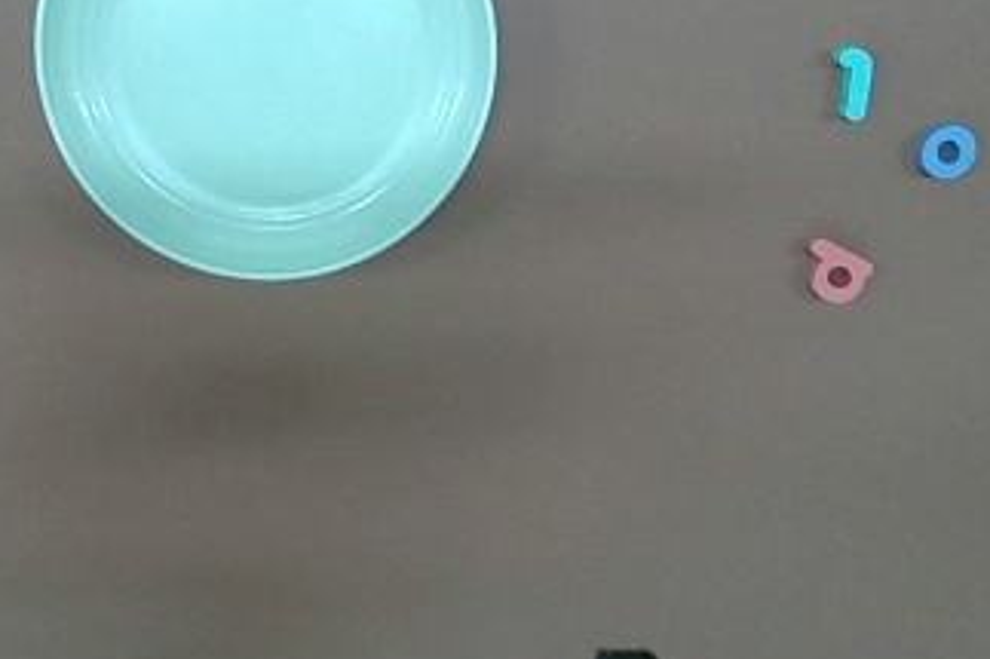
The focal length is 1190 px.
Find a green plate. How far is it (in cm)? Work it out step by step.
Position in the image: (271, 47)
Edges: (35, 49), (495, 49)
Apparent size = 495 - 35 = 460 px
Physical size ≈ 19.7 cm
Distance = focal length * physical size / apparent size = 1190 * 19.7 / 460 = 51.0 cm
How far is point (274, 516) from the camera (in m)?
0.587
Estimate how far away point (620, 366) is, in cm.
56.8
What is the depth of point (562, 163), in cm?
54.5
